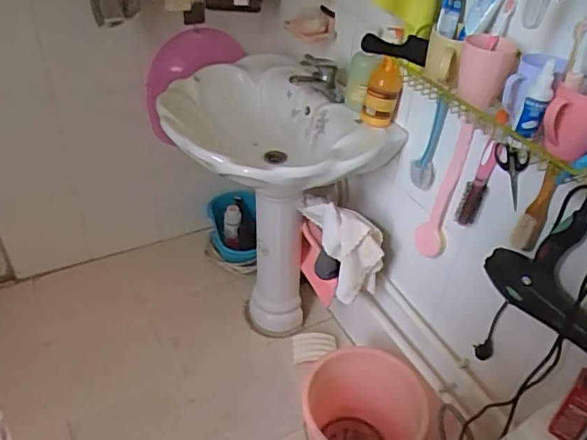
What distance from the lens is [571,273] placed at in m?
0.901

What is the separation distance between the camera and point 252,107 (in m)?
1.344

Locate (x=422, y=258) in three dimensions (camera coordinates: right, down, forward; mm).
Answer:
(322, 97, 1301)

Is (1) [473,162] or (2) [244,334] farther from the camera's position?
(2) [244,334]

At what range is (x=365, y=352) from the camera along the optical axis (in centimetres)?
138.4

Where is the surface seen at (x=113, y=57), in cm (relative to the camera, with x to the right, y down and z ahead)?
(-46.9, -42.5, 139.9)

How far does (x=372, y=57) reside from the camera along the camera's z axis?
1144mm

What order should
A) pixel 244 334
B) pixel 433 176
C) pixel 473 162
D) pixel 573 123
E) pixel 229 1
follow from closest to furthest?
pixel 573 123
pixel 473 162
pixel 433 176
pixel 229 1
pixel 244 334

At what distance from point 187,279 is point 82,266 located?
366 millimetres

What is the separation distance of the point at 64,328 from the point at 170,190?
56.5 cm

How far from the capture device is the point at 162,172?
182.6 cm

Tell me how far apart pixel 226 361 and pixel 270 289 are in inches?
11.15

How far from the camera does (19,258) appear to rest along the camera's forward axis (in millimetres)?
1732

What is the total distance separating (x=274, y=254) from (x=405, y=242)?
37.8cm

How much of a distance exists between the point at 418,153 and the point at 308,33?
1.330 feet

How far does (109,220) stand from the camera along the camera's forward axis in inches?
71.52

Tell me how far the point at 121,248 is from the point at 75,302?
24.0 cm

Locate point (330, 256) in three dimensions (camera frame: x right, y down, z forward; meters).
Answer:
(0.092, 0.091, 1.300)

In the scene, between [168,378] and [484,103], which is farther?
[168,378]

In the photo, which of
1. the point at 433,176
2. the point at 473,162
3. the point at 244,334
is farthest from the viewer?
the point at 244,334

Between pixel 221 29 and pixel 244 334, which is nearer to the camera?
pixel 221 29

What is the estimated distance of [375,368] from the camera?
1386mm

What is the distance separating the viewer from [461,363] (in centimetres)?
125.2
